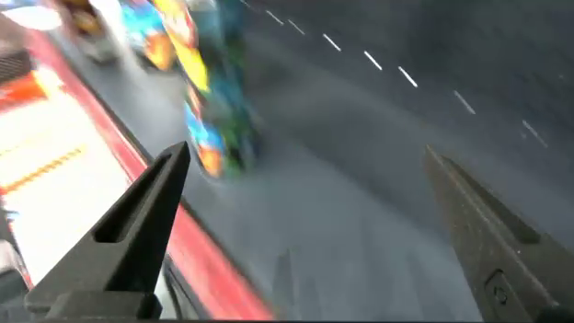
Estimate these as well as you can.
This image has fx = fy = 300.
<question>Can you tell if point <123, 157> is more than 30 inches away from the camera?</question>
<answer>No</answer>
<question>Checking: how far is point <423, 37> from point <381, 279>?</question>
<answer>10.7 inches</answer>
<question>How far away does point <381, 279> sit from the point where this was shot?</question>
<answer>10.4 inches</answer>
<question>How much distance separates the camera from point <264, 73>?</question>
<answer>19.4 inches</answer>
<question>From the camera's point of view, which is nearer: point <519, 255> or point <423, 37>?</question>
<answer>Point <519, 255></answer>
